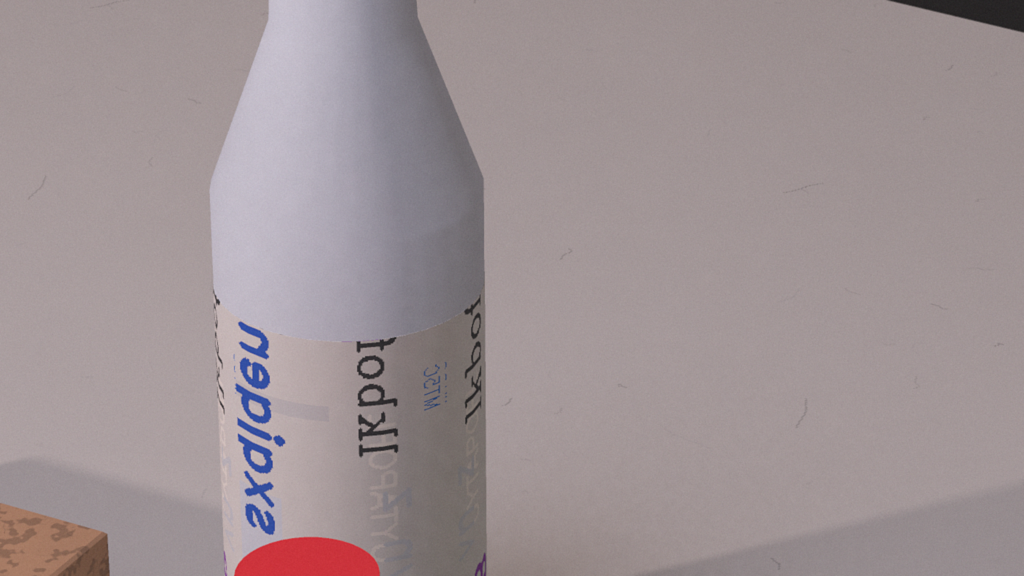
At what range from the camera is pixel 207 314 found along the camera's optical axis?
1130 millimetres

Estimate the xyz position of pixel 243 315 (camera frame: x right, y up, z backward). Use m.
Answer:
(-0.058, -0.006, -0.879)

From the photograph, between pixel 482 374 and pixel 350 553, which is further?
pixel 482 374

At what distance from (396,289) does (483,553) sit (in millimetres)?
84

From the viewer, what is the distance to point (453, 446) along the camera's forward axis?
89.5 cm

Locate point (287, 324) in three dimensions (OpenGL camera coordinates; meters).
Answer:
(-0.048, -0.008, -0.871)

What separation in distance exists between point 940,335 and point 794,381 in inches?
1.94

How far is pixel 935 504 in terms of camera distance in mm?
1036

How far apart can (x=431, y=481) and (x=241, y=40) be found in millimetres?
429

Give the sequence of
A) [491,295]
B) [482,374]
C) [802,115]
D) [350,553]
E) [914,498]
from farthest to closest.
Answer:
[802,115] → [491,295] → [914,498] → [482,374] → [350,553]

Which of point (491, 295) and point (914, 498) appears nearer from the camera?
point (914, 498)

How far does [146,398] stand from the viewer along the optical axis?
42.79 inches

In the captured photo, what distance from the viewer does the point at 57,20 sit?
1313mm

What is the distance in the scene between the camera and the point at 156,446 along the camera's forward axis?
3.489ft

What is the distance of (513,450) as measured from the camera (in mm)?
1061

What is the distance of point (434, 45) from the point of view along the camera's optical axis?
50.96 inches

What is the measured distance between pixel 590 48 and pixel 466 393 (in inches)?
16.25

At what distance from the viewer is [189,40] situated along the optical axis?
1.299 m

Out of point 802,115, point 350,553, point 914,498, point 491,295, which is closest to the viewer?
point 350,553

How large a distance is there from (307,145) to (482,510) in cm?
10.6

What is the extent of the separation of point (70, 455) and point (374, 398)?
202 mm

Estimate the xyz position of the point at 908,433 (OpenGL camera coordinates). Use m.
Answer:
(0.104, -0.038, -1.069)

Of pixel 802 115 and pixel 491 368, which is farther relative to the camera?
pixel 802 115
